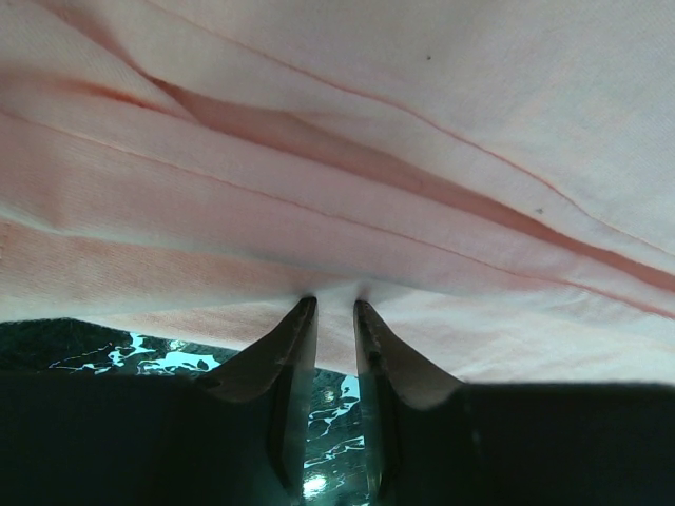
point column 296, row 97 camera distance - 3 inches.
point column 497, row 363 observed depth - 7 inches.
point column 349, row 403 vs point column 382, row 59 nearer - Point column 382, row 59.
